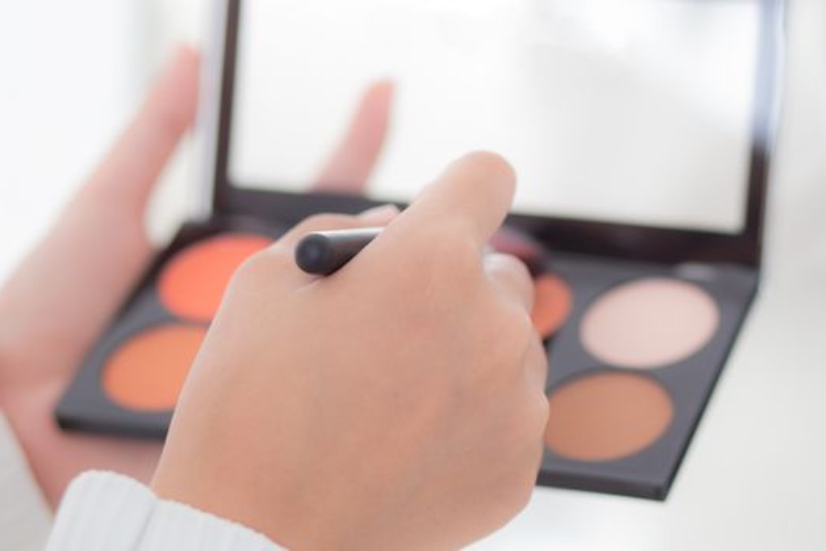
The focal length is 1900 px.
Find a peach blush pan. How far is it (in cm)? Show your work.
Position in the image: (650, 323)
Opposite edges: (582, 334), (719, 312)
Apparent span = √((719 − 582)² + (334 − 312)²) = 139 px
Actual span ≈ 3.6 cm
Distance from the camera = focal length × actual span / apparent span = 1900 × 3.6 / 139 = 49.2 cm
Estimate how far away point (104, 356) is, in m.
0.489
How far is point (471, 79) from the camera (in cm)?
50.4
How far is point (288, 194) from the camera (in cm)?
51.9
